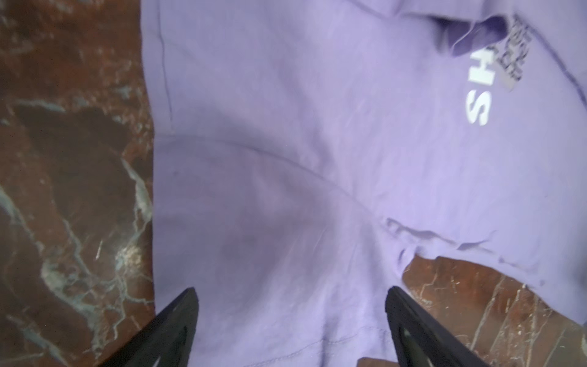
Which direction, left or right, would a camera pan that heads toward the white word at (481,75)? right
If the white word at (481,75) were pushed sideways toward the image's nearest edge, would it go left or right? right
